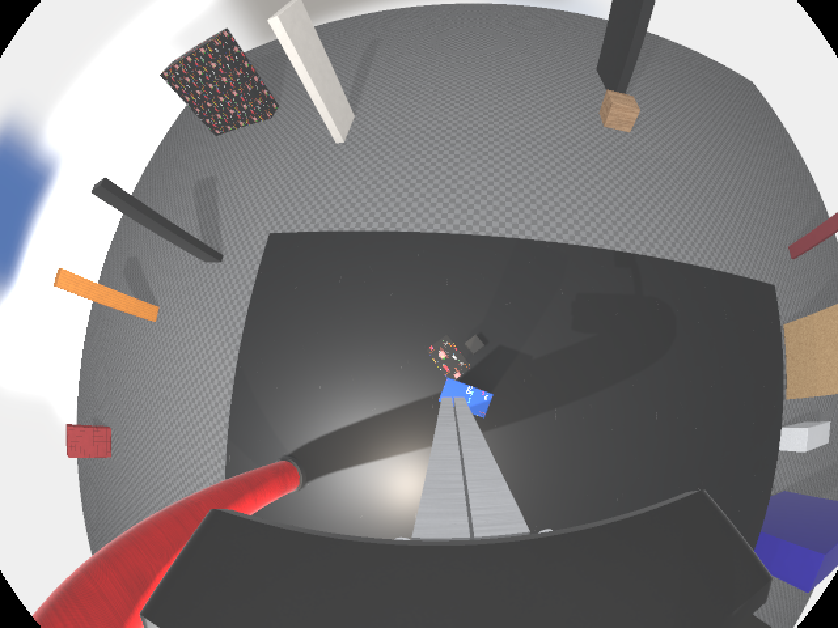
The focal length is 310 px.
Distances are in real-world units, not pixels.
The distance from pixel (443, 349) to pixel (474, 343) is 7.1 centimetres.
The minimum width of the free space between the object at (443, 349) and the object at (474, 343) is 1.6 centimetres.
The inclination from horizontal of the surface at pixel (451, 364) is 0°.
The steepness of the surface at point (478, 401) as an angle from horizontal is 0°.
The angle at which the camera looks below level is 73°.
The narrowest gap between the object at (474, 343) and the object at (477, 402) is 6.4 centimetres.
